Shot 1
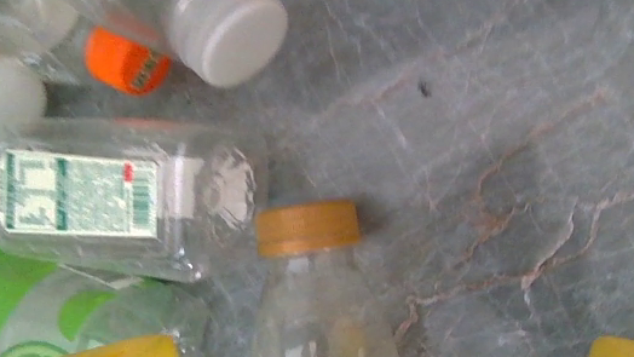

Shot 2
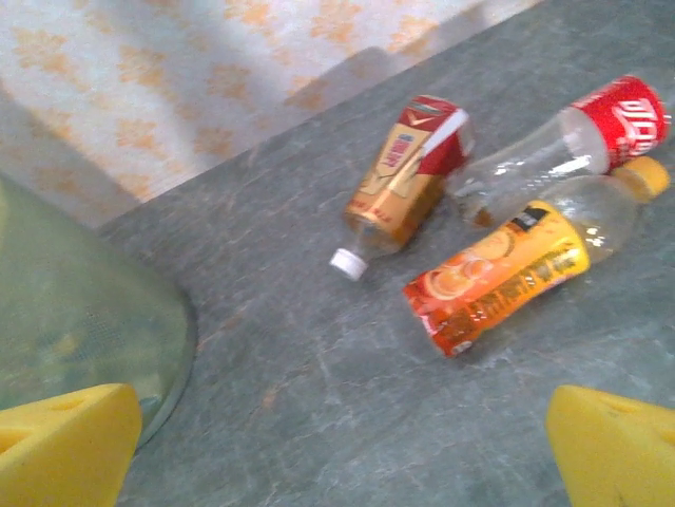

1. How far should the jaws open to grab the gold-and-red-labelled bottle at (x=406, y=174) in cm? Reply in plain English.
Something like 6.8 cm.
